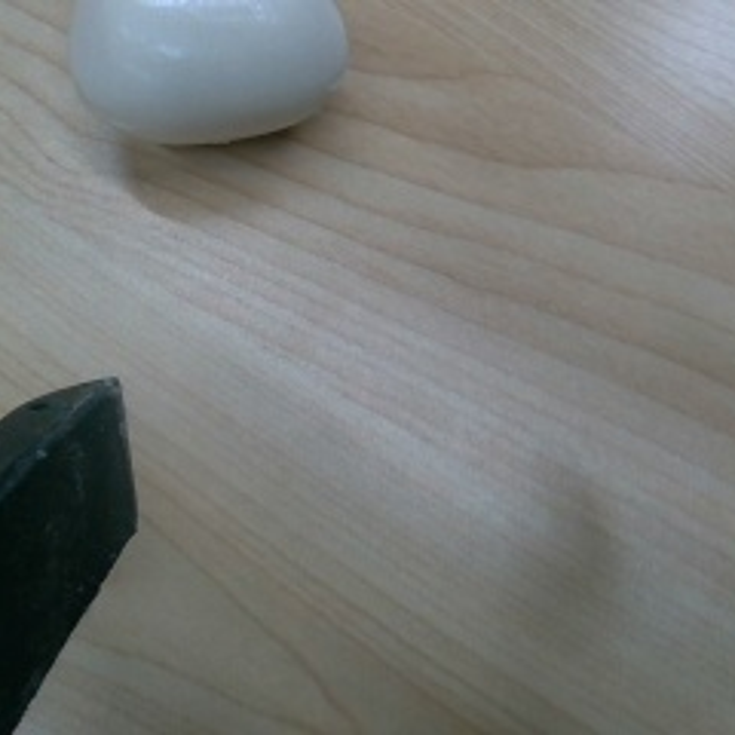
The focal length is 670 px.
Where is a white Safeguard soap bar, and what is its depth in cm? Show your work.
Pixel: (197, 68)
Opposite edges: (75, 71), (341, 71)
Size in pixels = 341 - 75 = 266 px
Actual size: about 4.8 cm
Distance = focal length * actual size / size in pixels = 670 * 4.8 / 266 = 12.1 cm
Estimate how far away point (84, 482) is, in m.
0.078
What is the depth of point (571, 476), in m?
0.125
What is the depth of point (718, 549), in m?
0.123
